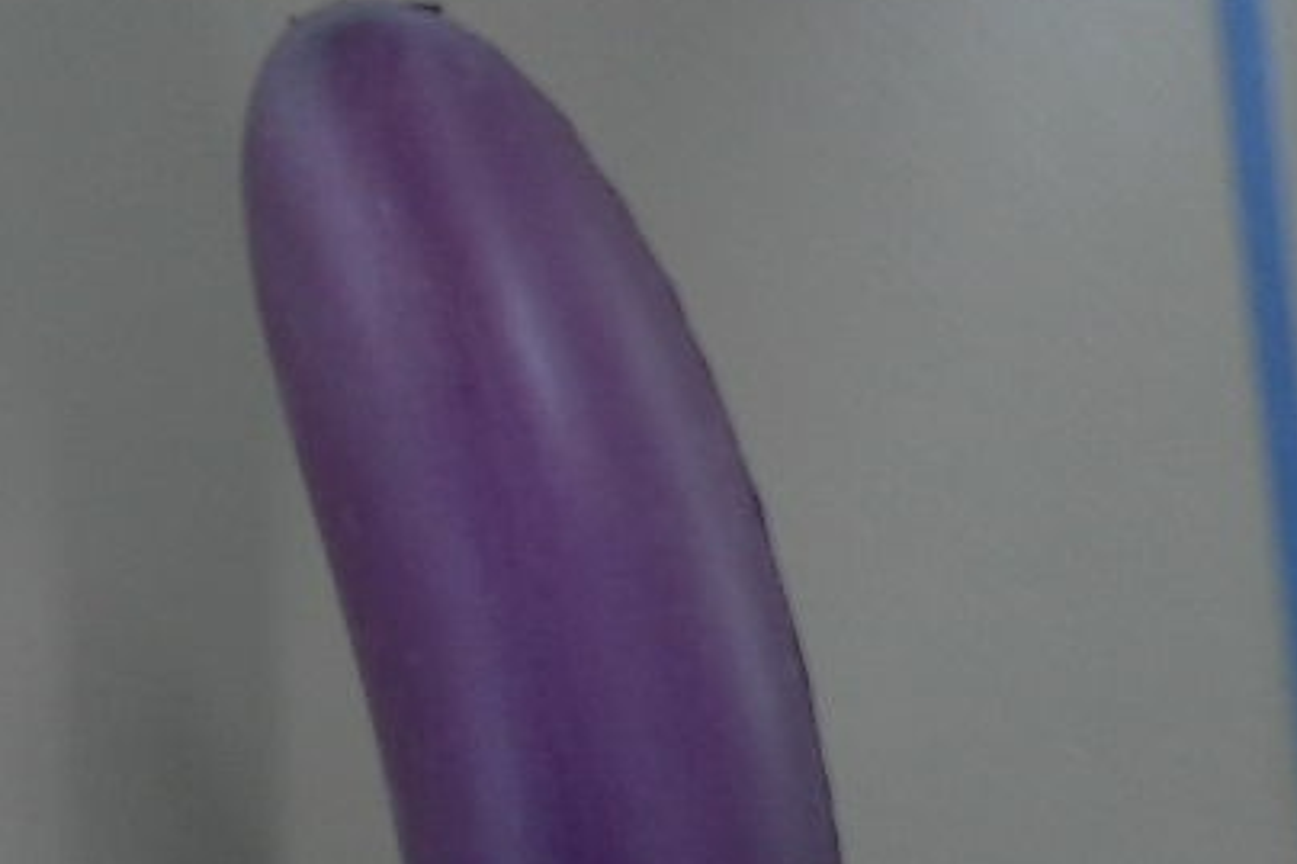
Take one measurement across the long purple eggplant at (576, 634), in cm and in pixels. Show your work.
True size ≈ 3.1 cm
Opposite edges: (363, 682), (780, 590)
Size in the image = √((780 - 363)² + (682 - 590)²) = 427 px
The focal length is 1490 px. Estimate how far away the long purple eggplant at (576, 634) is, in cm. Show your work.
Distance from the camera = focal length × true size / size in the image = 1490 × 3.1 / 427 = 10.8 cm
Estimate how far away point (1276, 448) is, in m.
0.303
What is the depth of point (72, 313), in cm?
30.2
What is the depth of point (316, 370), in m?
0.109
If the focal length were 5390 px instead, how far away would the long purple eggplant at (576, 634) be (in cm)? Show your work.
Distance from the camera = focal length × true size / size in the image = 5390 × 3.1 / 427 = 39.1 cm
